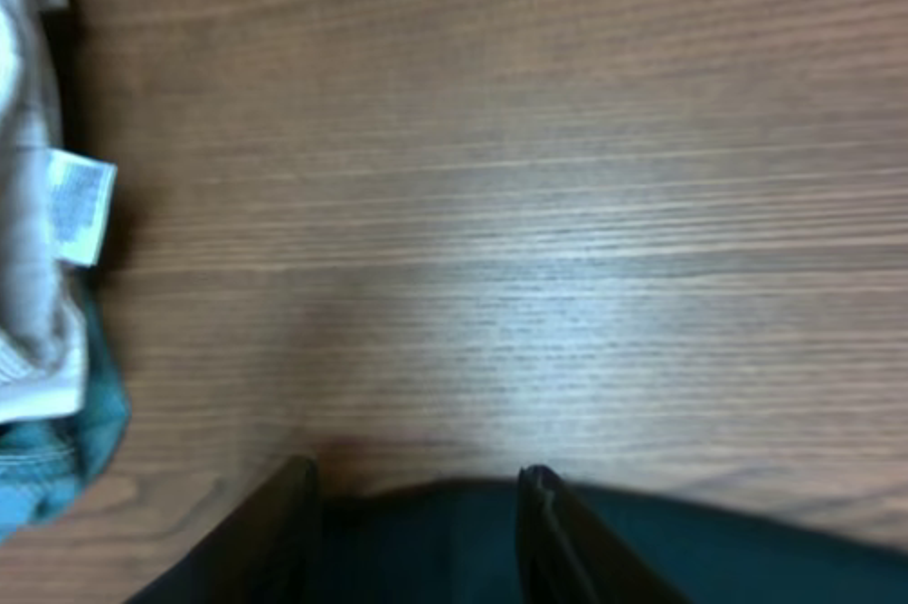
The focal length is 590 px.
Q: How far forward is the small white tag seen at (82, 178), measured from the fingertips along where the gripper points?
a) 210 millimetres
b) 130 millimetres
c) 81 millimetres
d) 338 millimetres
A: b
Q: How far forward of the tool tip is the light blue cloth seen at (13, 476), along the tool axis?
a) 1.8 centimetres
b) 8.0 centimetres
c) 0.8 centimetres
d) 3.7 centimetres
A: b
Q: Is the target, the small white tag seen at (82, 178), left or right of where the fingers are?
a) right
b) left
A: b
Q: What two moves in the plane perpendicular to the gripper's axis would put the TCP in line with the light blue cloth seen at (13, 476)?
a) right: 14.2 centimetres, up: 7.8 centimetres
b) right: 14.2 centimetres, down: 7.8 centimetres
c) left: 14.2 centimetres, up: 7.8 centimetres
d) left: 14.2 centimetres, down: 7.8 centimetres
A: d
